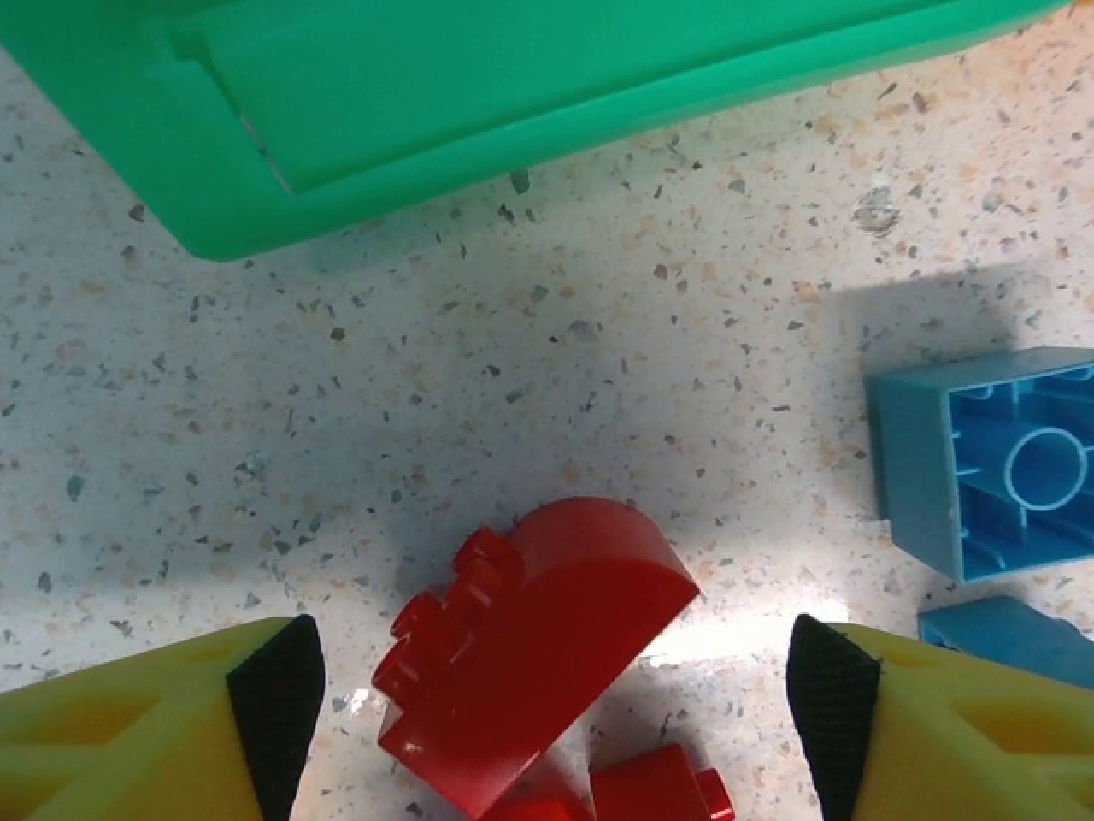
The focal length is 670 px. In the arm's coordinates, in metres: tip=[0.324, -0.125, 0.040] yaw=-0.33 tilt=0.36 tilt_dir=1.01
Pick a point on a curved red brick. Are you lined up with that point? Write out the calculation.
Curved red brick: at (547, 633)
Where the gripper would land: (555, 649)
Error right in the image ≈ -0.001 m
Error up in the image ≈ 0.003 m
Image right, in the arm's axes = (cos(yaw), sin(yaw)) = (cos(-0.33), sin(-0.33)) = (0.946, -0.324)
Image up, in the arm's axes = (-sin(yaw), cos(yaw)) = (0.324, 0.946)
Move = error right * image right + error up * image up = -0.001 * (0.946, -0.324) + 0.003 * (0.324, 0.946) = (0.000, 0.003) m
Target = tip + move = (0.324, -0.125) + (0.000, 0.003) = (0.324, -0.122) m
Distance to move = sqrt(0.000^2 + 0.003^2) = 0.003 m
Lined up (within 0.02 m)? 0.003 < 0.02, so yes
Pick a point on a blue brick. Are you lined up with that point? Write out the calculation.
Blue brick: at (992, 462)
Where the gripper would land: (555, 649)
Error right in the image ≈ 0.070 m
Error up in the image ≈ 0.024 m
Image right, in the arm's axes = (cos(yaw), sin(yaw)) = (cos(-0.33), sin(-0.33)) = (0.946, -0.324)
Image up, in the arm's axes = (-sin(yaw), cos(yaw)) = (0.324, 0.946)
Move = error right * image right + error up * image up = 0.070 * (0.946, -0.324) + 0.024 * (0.324, 0.946) = (0.074, 0.000) m
Target = tip + move = (0.324, -0.125) + (0.074, 0.000) = (0.398, -0.125) m
Distance to move = sqrt(0.074^2 + 0.000^2) = 0.074 m
Lined up (within 0.02 m)? 0.074 >= 0.02, so no
